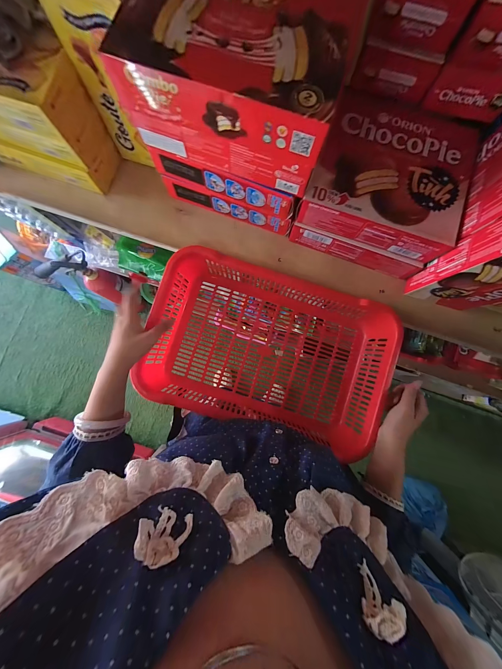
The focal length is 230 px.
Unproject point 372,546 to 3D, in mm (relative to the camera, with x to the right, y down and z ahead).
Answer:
(114, 199, 215)

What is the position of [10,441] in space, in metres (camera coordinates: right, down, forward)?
(-1.181, 0.527, 1.127)

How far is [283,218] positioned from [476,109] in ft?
1.066

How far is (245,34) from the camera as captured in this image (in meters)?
0.256

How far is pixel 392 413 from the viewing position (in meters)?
0.398

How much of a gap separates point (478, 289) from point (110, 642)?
0.541 meters

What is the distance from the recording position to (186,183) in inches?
16.40

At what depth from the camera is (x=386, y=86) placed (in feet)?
1.195

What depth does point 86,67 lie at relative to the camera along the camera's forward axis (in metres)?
0.336

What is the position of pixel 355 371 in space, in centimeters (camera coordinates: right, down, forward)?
(23.3, 8.2, 51.4)

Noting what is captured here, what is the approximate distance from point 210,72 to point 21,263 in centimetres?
154.4

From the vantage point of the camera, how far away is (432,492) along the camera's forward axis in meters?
1.333

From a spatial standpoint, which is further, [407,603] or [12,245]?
[12,245]

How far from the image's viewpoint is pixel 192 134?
307mm

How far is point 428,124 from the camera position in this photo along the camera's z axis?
14.87 inches

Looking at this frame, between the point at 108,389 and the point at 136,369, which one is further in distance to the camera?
the point at 136,369

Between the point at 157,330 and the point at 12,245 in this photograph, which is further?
the point at 12,245

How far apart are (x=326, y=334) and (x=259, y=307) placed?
0.535 feet

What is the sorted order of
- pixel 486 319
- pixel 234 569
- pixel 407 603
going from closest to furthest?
1. pixel 234 569
2. pixel 407 603
3. pixel 486 319

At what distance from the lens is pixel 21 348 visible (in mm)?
1461

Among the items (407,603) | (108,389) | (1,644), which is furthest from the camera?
(108,389)

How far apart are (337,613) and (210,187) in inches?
20.47

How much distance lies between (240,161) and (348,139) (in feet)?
0.634
